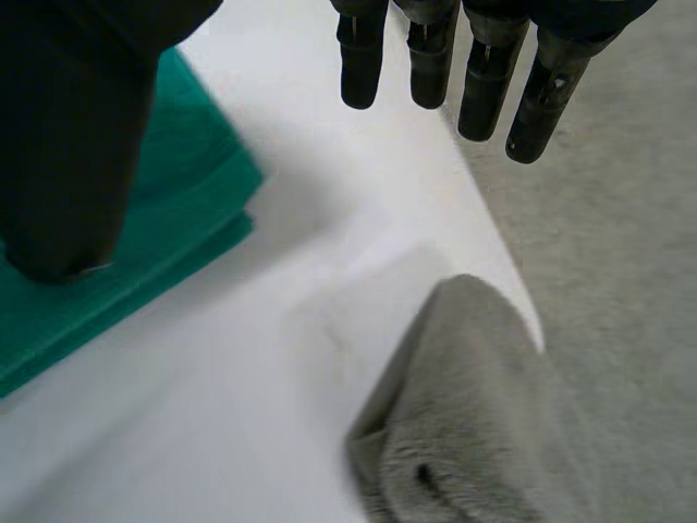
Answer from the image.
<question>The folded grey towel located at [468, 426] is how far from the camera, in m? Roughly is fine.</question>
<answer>0.20 m</answer>
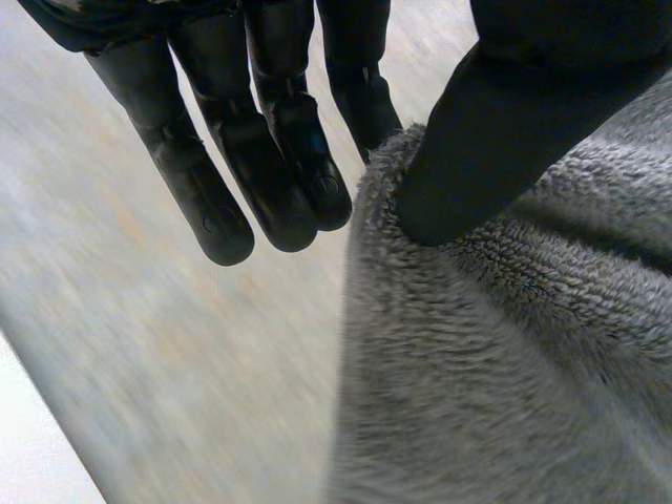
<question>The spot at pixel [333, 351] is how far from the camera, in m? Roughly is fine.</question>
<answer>0.60 m</answer>
